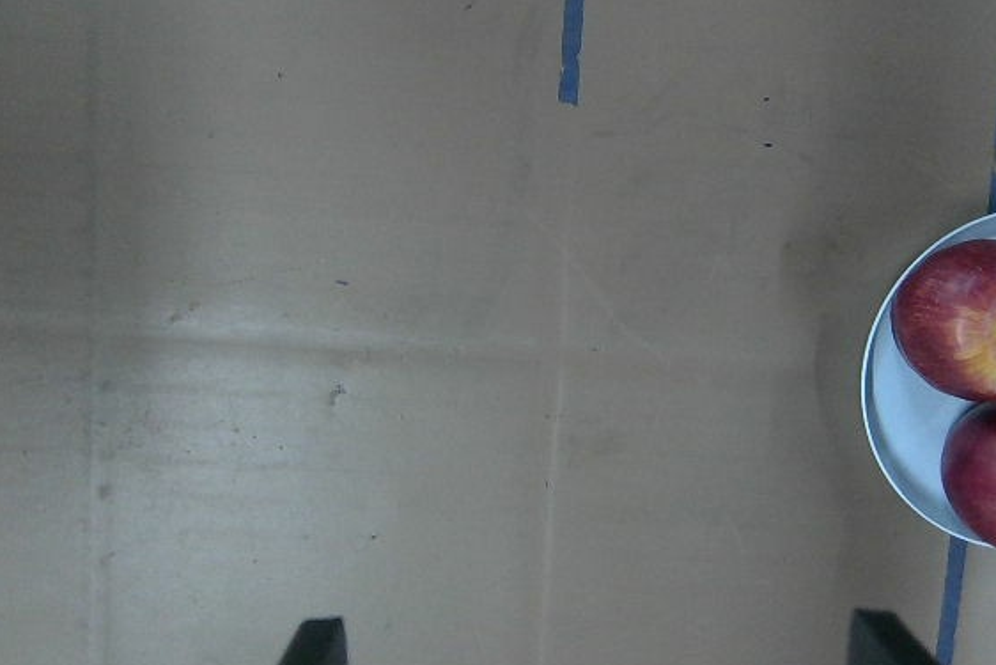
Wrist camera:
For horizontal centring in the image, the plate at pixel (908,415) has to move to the left.
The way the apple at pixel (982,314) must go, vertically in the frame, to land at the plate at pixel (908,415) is down.
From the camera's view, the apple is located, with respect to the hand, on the right.
